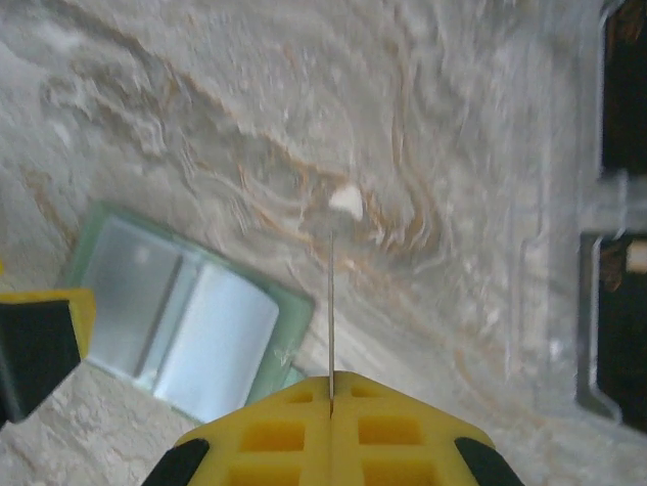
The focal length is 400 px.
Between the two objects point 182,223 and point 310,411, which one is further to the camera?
point 182,223

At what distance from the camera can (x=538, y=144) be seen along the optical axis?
0.215 m

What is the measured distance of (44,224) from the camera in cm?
27.4

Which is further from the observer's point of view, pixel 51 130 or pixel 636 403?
pixel 51 130

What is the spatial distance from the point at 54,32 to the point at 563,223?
344mm

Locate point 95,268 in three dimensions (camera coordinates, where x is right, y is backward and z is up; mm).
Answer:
(-153, -268, -17)

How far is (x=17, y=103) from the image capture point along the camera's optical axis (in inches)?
10.87

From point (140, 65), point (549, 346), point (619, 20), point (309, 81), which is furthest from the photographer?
point (140, 65)

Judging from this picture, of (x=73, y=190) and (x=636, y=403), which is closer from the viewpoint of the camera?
(x=636, y=403)

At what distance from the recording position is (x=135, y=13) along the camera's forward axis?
0.848 feet

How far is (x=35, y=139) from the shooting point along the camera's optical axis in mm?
274

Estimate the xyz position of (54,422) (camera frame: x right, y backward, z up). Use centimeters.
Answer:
(-18.7, -27.6, -12.5)

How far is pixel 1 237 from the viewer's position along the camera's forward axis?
0.281 meters

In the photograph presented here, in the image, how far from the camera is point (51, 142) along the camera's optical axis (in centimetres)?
27.2

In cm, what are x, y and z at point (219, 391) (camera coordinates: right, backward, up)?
(-6.6, -25.3, -9.4)

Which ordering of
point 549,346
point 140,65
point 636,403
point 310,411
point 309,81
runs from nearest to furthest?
1. point 310,411
2. point 636,403
3. point 549,346
4. point 309,81
5. point 140,65

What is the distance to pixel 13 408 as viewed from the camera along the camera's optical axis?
18.1cm

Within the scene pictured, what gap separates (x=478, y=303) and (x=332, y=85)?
0.152 m

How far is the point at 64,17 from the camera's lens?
0.268m

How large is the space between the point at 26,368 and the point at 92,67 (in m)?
0.194

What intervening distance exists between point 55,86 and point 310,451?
309 millimetres

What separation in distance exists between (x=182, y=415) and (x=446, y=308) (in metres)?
0.181

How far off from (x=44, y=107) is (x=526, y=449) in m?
0.373
